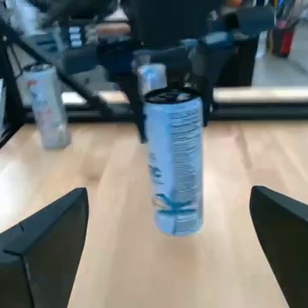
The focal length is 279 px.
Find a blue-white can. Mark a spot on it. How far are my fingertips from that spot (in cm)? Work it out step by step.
Where the fingertips would meet: pixel (169, 199), depth ≈ 10.9 cm
Blue-white can: pixel (177, 162), depth ≈ 25.7 cm
Forward = object depth - fingertip depth = 25.7 - 10.9 = 14.8 cm
Right of the fingertips ≈ 2.2 cm
Down from the fingertips ≈ -0.9 cm
Straight-line distance = sqrt(forward^2 + right^2 + down^2) = sqrt(14.8^2 + 2.2^2 + (-0.9)^2) = 15.0 cm
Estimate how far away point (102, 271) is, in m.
0.316
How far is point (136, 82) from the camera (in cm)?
25.5
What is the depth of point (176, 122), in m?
0.238
